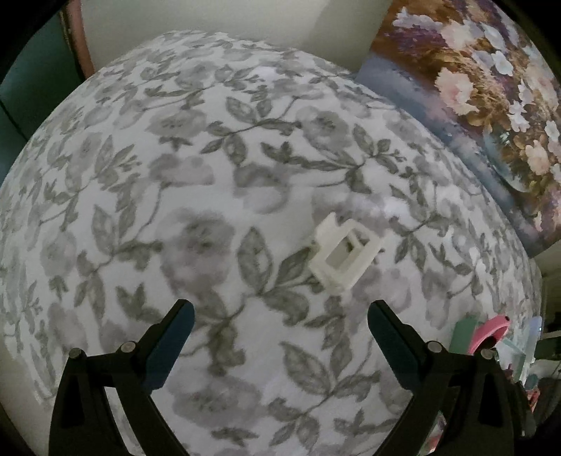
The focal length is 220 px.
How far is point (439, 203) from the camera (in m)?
0.211
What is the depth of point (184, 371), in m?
0.127
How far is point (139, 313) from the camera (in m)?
0.134
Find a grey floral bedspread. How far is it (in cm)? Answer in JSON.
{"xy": [189, 171], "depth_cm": 17.4}
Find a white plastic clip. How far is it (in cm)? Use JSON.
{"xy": [347, 249], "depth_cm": 15.9}
